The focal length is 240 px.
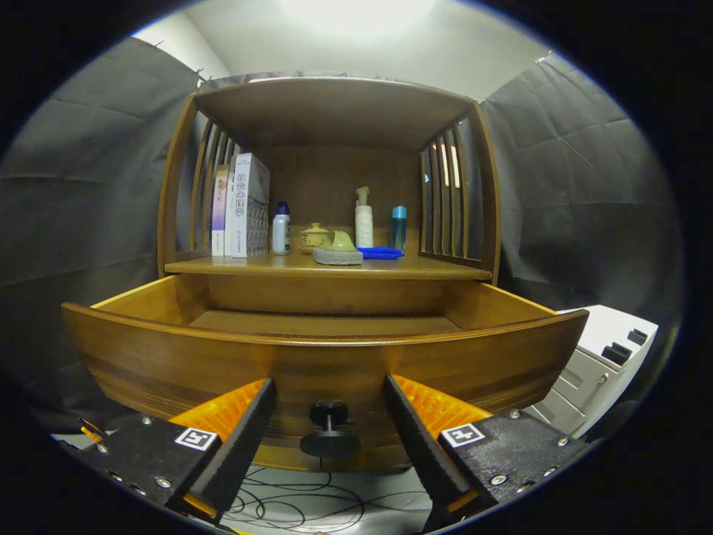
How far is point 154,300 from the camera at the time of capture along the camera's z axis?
243mm

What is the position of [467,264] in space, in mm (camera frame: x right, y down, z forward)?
(210, -7, 427)

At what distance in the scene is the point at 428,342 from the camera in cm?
14.8

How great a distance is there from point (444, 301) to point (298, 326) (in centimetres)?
29.3

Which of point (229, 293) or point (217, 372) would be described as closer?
point (217, 372)

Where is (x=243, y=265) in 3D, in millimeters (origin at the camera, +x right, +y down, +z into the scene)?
(-163, -4, 327)

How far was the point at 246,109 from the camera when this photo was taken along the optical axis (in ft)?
1.21

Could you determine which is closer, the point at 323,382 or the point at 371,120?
the point at 323,382

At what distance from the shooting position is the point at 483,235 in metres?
0.37

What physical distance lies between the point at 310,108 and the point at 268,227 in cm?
36.7

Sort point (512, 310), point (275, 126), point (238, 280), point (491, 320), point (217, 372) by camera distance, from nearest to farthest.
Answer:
point (217, 372) → point (512, 310) → point (491, 320) → point (238, 280) → point (275, 126)

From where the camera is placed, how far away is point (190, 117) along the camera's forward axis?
0.925ft

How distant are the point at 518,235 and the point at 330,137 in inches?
36.39

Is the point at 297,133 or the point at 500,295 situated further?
the point at 297,133

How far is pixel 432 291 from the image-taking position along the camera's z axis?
1.538 ft

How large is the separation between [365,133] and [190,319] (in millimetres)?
622

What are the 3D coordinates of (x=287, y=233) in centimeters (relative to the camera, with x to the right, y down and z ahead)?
(-15.4, -8.9, 53.2)

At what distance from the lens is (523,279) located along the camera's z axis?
905 millimetres

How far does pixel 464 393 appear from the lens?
6.29 inches

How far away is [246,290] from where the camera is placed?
429mm

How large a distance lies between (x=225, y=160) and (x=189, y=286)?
37.2 cm

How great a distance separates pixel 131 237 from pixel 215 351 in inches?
36.59

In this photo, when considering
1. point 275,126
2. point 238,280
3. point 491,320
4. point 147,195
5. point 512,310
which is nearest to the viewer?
point 512,310
